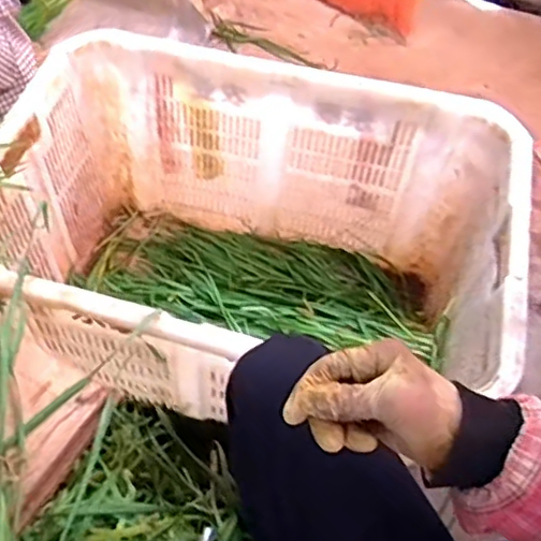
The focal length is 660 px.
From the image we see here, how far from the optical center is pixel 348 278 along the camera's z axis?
112.1 centimetres

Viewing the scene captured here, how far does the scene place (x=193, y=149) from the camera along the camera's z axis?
107.5cm

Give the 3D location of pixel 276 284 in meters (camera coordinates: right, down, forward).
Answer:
(0.007, 0.022, 1.056)

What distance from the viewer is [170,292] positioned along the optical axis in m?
0.99

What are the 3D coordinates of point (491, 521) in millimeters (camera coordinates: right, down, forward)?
(136, 156, 434)

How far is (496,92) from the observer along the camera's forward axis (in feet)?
4.76

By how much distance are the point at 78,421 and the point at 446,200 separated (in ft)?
2.13

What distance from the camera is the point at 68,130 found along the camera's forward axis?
973 mm

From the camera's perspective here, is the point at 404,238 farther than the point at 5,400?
Yes

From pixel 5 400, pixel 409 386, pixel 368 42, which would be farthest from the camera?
pixel 368 42

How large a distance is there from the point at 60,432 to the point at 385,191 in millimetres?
657

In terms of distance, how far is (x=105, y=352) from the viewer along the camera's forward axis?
80.5 centimetres

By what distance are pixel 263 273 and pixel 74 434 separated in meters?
0.57

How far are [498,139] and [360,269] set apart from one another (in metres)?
0.33

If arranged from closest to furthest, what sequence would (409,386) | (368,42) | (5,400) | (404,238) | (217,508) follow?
(409,386)
(5,400)
(217,508)
(404,238)
(368,42)

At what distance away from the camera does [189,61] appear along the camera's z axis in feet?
3.09

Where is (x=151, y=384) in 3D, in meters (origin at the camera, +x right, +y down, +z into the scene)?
(-0.154, 0.147, 0.841)

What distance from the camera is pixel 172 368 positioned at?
30.76 inches

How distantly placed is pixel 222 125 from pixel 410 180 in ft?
0.98

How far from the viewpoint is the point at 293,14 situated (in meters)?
1.58

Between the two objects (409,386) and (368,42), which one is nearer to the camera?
(409,386)

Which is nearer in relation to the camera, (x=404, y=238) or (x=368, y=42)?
(x=404, y=238)

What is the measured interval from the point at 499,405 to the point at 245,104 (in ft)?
2.16
